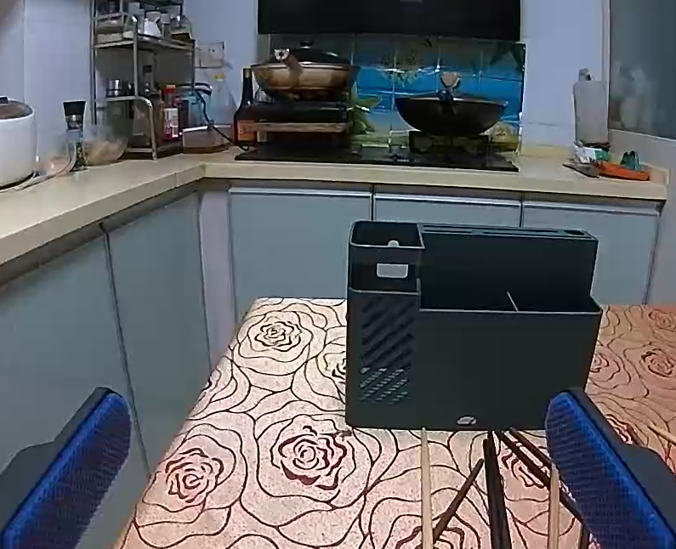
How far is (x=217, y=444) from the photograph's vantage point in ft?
1.34

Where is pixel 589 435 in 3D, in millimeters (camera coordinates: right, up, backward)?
(50, -33, -93)

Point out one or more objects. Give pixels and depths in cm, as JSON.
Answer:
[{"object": "dark utensil holder", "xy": [469, 357], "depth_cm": 40.4}]

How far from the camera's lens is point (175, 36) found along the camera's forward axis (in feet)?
5.02

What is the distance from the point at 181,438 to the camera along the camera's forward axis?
1.344 feet

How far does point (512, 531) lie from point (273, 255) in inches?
42.66

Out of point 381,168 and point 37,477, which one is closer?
point 37,477

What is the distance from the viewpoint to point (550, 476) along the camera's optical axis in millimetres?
359

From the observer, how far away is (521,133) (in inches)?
65.70

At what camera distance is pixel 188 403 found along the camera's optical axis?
1.31 metres

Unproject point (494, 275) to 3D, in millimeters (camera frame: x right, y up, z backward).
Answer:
(130, -2, -424)

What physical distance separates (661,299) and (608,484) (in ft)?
4.29

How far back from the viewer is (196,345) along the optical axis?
1.35 metres

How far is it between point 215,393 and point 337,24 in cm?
138.2

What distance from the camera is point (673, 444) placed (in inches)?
14.86

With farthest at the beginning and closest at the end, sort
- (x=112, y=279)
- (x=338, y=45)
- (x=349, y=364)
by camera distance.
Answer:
(x=338, y=45) > (x=112, y=279) > (x=349, y=364)

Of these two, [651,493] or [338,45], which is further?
[338,45]

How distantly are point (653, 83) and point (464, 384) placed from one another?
1.25 m
